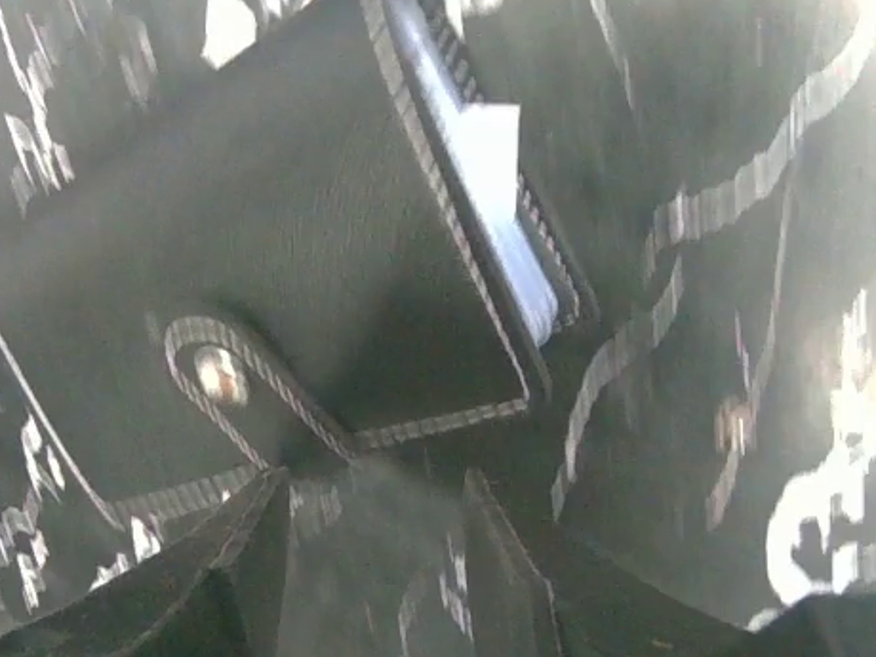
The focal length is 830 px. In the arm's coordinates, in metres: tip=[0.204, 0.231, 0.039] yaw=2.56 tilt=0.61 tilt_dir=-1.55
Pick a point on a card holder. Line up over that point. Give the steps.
Card holder: pixel (286, 290)
Where the gripper would land: (423, 426)
Gap right in the image: about -0.014 m
Gap up in the image: about 0.036 m
Image right, in the arm's axes = (cos(yaw), sin(yaw)) = (cos(2.56), sin(2.56)) = (-0.836, 0.549)
Image up, in the arm's axes = (-sin(yaw), cos(yaw)) = (-0.549, -0.836)
Move = gap right * image right + gap up * image up = -0.014 * (-0.836, 0.549) + 0.036 * (-0.549, -0.836) = (-0.008, -0.038) m
Target = tip + move = (0.204, 0.231) + (-0.008, -0.038) = (0.196, 0.193) m
Distance to move = sqrt((-0.008)^2 + (-0.038)^2) = 0.039 m
Lined up before the move (within 0.02 m)? 0.039 >= 0.02, so no
